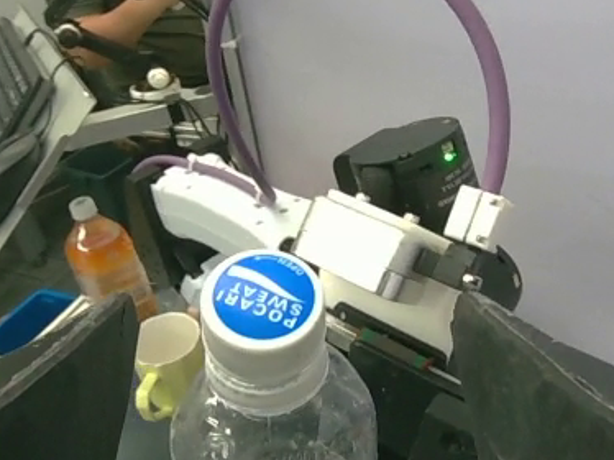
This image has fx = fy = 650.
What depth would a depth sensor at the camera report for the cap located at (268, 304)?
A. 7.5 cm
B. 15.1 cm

B

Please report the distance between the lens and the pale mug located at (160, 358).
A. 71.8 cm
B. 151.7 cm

A

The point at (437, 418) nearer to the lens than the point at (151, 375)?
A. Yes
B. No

A

